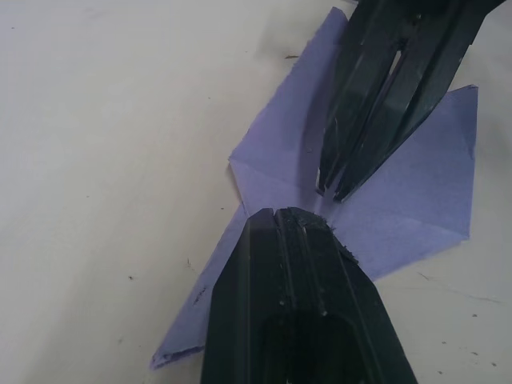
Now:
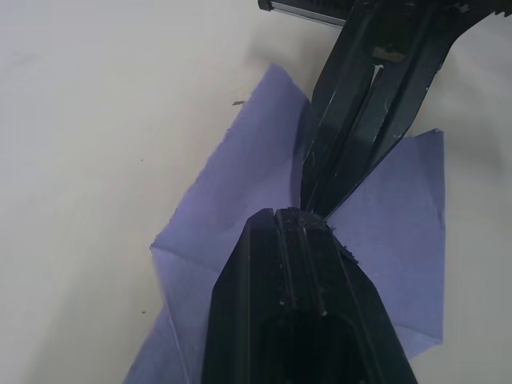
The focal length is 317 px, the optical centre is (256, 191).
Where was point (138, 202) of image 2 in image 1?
[197, 130]
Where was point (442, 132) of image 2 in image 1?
[476, 87]
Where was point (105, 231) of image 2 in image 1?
[168, 152]
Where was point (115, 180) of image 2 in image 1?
[175, 112]
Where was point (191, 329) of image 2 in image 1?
hidden
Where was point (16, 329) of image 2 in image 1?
[95, 224]
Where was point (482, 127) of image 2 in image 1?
out of view
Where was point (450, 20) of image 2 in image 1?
out of view
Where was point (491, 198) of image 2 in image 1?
out of view
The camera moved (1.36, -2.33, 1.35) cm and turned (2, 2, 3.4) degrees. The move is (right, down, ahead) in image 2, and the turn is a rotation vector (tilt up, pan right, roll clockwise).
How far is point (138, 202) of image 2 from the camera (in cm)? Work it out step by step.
Same point in image 1: (197, 130)
Lens distortion: small
With the camera's turn undone = (197, 130) rotated by (-2, -2, -3.4) degrees = (183, 145)
Shift in y = 145 − 202 = -57 px
Pixels from centre = 145 − 191 = -46 px
Depth = (focal length × move down − pixels from centre × move ahead) / shift = (317 × (-2.33) − (-46) × 1.35) / (-57) = (-738.61 − (-62.1)) / (-57) = -676.51 / (-57) = 11.9 cm
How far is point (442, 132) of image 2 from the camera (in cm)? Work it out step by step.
Same point in image 1: (476, 87)
Lens distortion: small
With the camera's turn undone = (476, 87) rotated by (-2, -2, -3.4) degrees = (452, 89)
Shift in y = 89 − 132 = -43 px
Pixels from centre = 89 − 191 = -102 px
Depth = (focal length × move down − pixels from centre × move ahead) / shift = (317 × (-2.33) − (-102) × 1.35) / (-43) = (-738.61 − (-137.7)) / (-43) = -600.91 / (-43) = 14.0 cm
